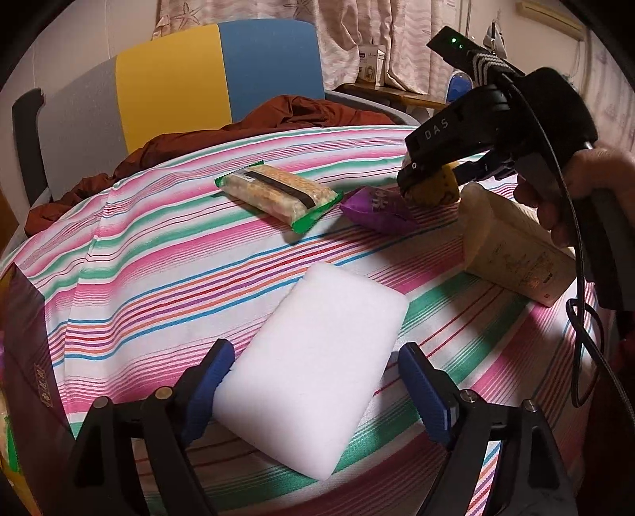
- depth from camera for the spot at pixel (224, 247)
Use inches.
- About 6.5 inches from the camera.
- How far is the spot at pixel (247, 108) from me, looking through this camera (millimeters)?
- The depth is 668 millimeters.
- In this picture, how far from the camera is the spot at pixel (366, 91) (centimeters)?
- The depth is 77.5 centimeters.
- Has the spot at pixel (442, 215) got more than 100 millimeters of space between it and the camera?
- yes
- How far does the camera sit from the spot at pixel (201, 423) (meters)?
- Roughly 0.070 meters from the viewpoint.
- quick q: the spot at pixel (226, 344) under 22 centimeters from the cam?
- yes
